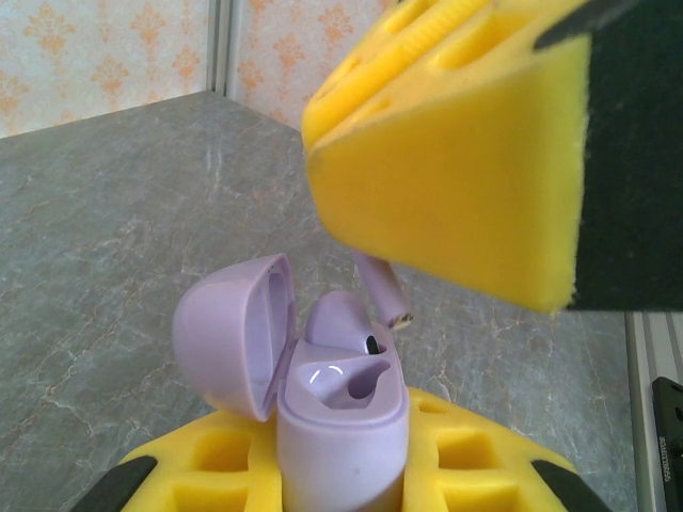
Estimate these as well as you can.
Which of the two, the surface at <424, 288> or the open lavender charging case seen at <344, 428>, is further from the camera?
the surface at <424, 288>
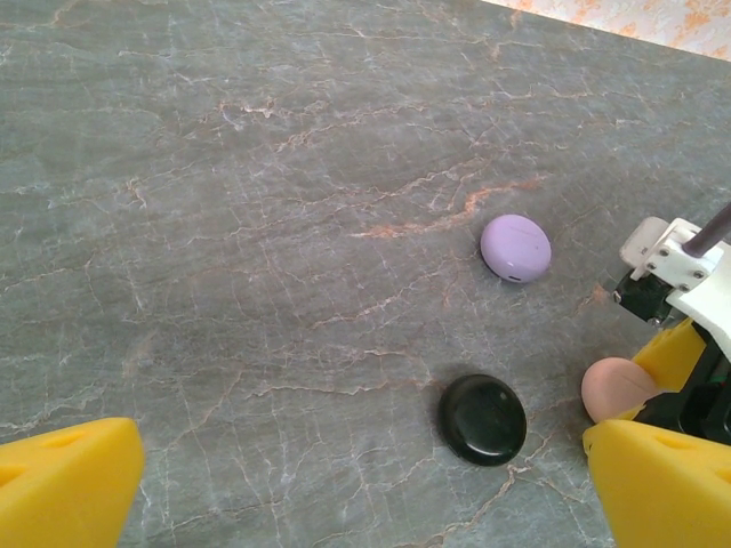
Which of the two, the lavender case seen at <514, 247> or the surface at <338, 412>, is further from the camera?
the lavender case seen at <514, 247>
